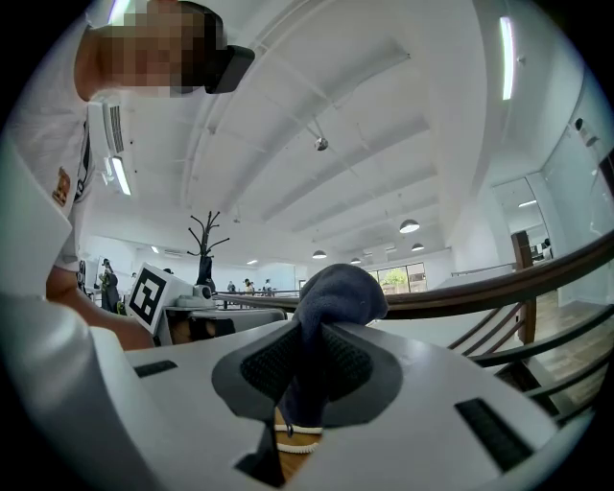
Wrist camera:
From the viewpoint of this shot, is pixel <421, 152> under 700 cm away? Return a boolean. True
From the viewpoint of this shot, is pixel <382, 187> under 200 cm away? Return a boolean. False
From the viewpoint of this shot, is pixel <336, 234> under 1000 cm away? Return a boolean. True
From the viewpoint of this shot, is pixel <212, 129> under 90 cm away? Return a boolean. False
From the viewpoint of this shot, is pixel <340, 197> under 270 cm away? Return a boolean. False
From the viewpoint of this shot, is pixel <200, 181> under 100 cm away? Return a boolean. False
